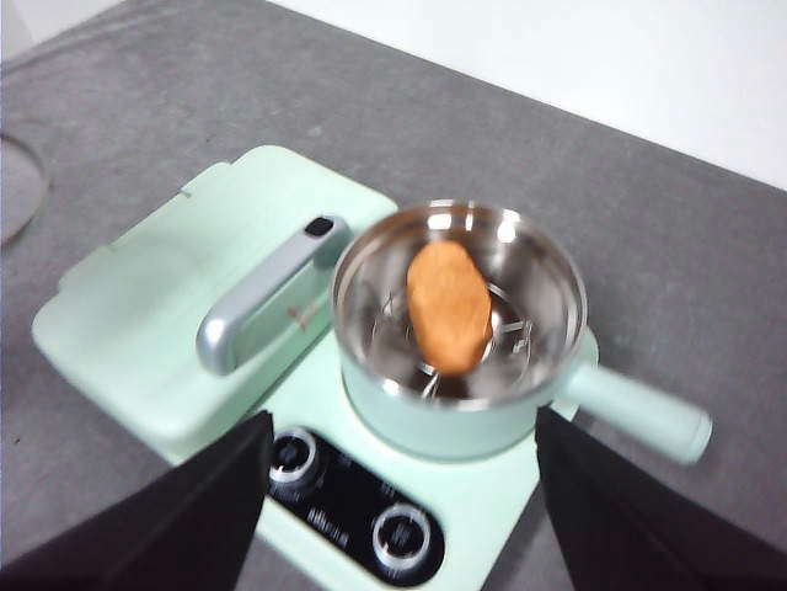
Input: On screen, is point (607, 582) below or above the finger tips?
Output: Below.
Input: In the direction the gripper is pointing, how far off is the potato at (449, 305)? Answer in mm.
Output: About 208 millimeters.
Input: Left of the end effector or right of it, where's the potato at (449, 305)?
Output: Right.
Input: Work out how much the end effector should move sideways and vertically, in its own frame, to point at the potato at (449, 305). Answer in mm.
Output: Right: 28 millimeters / down: 57 millimeters.
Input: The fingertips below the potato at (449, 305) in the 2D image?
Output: Yes.
